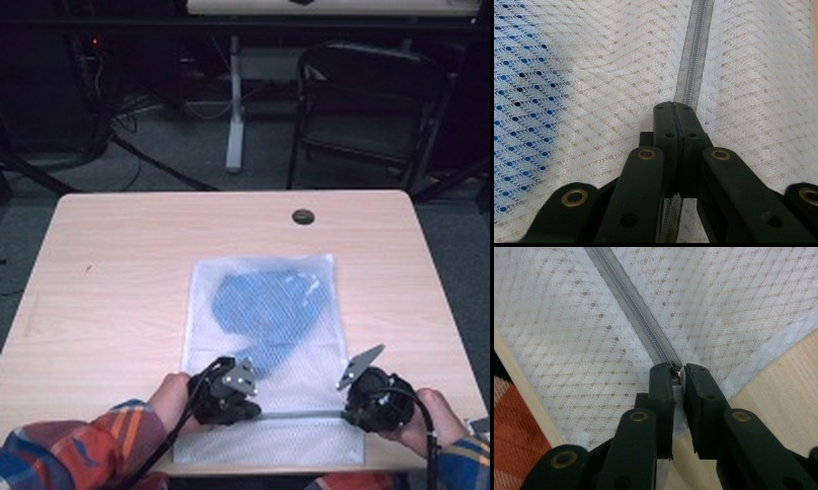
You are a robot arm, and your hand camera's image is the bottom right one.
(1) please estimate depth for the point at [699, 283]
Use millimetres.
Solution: It's roughly 128 mm from the lens.
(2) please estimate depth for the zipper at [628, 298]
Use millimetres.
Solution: It's roughly 112 mm from the lens.
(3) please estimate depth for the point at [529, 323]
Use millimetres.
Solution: It's roughly 127 mm from the lens.
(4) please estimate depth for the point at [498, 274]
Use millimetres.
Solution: It's roughly 125 mm from the lens.
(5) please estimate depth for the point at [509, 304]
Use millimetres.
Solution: It's roughly 127 mm from the lens.
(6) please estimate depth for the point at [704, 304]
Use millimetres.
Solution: It's roughly 128 mm from the lens.
